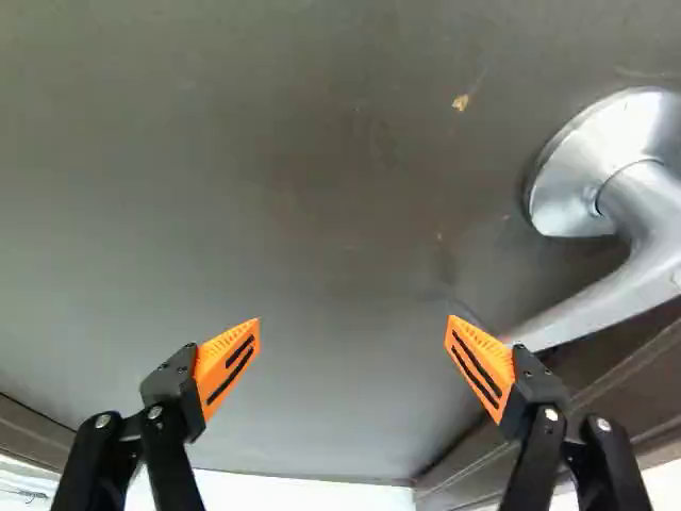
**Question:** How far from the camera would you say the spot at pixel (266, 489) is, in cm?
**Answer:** 82.7 cm

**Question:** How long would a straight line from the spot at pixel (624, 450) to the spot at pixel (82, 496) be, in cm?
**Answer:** 18.4 cm

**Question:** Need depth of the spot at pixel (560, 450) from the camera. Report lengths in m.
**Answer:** 0.091 m

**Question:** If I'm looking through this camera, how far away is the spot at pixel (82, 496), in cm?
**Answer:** 7.5 cm

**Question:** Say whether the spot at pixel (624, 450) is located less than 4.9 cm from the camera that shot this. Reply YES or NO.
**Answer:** NO

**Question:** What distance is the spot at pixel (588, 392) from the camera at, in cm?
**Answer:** 22.4 cm

